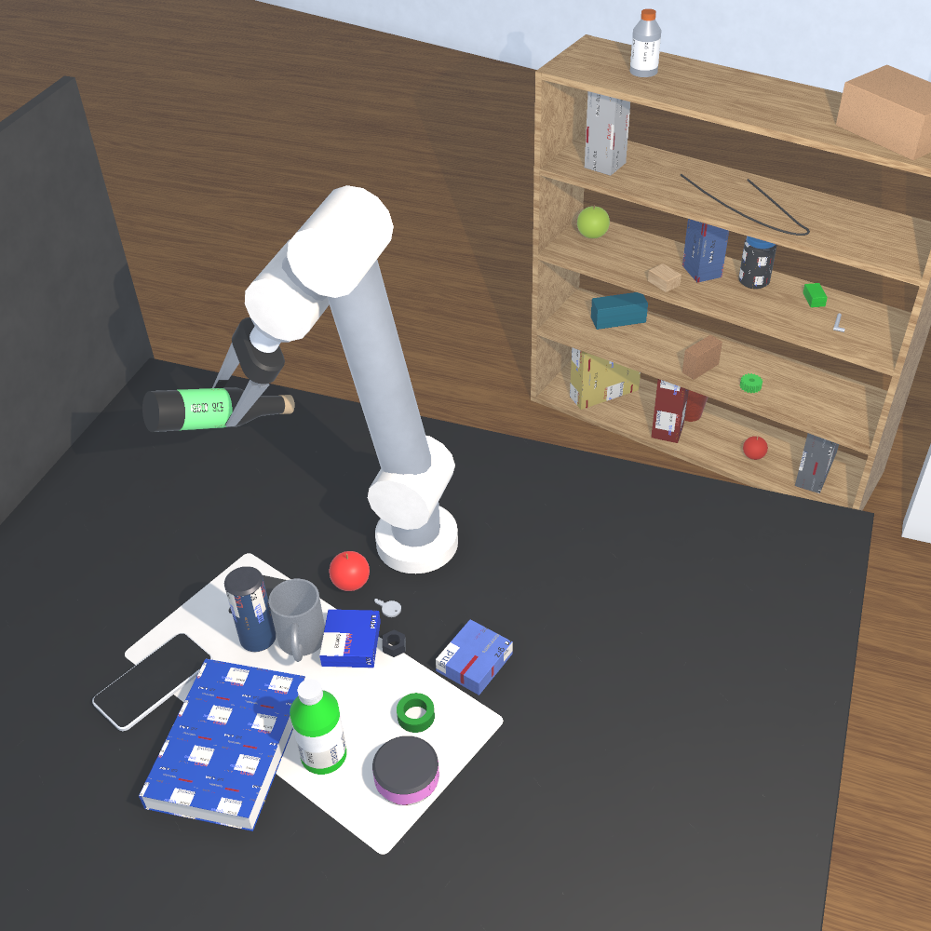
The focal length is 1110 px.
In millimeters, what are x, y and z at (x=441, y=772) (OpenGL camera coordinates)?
(-31, -401, -1447)

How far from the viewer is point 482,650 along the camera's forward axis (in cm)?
155.3

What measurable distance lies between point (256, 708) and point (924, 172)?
59.81 inches

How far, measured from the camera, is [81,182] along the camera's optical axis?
71.21 inches

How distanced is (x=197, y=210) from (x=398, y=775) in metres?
2.813

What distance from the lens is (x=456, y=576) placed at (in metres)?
1.690

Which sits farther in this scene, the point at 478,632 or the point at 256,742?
the point at 478,632

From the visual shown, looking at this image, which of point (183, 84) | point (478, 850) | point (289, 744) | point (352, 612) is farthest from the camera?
point (183, 84)

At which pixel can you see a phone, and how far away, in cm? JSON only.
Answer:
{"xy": [151, 681], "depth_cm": 155.5}

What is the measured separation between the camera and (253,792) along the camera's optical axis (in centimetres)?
139.6

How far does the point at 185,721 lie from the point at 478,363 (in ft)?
5.953

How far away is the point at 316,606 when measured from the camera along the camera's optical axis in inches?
60.84

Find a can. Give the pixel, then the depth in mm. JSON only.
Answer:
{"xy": [250, 608], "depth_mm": 1527}

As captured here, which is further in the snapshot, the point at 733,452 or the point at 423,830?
the point at 733,452

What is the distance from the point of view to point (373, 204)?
1.379m

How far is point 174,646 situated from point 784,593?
0.899 m

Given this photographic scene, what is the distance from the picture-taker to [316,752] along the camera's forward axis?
1.413m

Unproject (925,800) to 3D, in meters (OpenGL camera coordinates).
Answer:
(0.881, -0.640, -2.117)

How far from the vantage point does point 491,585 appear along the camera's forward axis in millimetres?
1676
